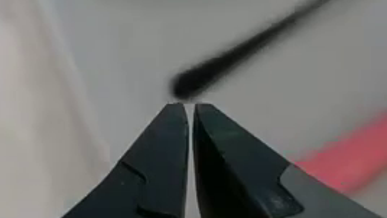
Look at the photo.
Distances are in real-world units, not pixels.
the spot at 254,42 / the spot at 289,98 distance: 3.6 centimeters
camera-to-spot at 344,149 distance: 18.4 centimeters
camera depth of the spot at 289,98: 20.9 centimeters
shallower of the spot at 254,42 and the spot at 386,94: The spot at 386,94
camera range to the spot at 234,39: 23.5 centimeters
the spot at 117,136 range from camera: 23.1 centimeters
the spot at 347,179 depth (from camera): 17.9 centimeters
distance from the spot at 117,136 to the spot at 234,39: 7.5 centimeters
